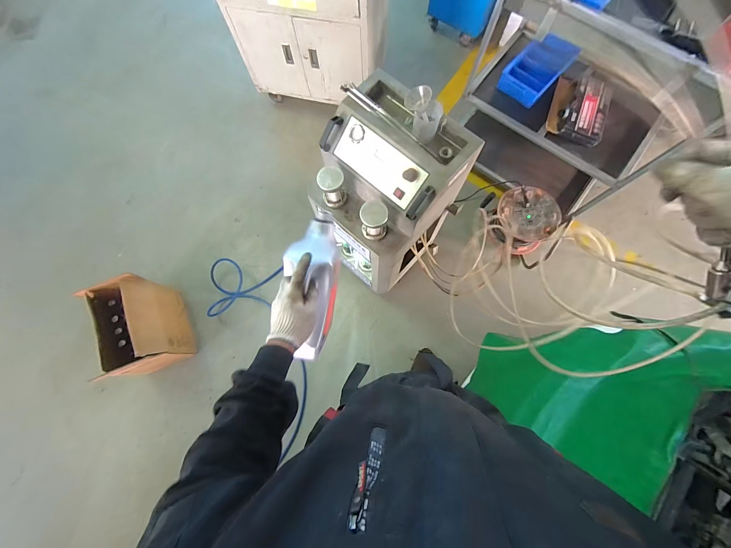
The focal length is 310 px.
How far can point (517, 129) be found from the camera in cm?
145.5

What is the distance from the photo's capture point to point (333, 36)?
148.9 centimetres

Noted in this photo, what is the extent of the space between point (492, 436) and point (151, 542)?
0.366 m

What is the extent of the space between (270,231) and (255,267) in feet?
0.785

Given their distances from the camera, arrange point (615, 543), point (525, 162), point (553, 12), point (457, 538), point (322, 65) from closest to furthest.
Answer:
point (457, 538)
point (615, 543)
point (553, 12)
point (322, 65)
point (525, 162)

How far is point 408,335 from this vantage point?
1611mm

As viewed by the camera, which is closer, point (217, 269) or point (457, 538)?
point (457, 538)

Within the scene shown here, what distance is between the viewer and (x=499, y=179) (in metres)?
1.729

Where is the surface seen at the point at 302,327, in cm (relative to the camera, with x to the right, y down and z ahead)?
(-11.9, 10.0, 58.0)

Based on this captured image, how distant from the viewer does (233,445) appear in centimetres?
41.3

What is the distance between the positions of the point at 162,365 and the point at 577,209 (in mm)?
2267

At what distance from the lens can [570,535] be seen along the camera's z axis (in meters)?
0.225

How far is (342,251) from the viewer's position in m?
1.492

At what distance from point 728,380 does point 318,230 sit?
108.0cm

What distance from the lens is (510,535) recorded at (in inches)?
8.30

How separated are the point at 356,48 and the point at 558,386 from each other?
1.671 m

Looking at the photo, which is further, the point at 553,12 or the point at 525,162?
the point at 525,162

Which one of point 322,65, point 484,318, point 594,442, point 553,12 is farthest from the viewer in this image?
point 322,65

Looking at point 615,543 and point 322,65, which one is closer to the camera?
point 615,543

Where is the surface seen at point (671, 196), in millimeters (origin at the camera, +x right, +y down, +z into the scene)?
(339, -86, 341)

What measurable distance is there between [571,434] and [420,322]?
867 millimetres

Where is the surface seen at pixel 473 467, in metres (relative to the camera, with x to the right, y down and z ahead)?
(0.099, 0.177, 0.281)

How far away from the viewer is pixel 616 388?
0.800 meters
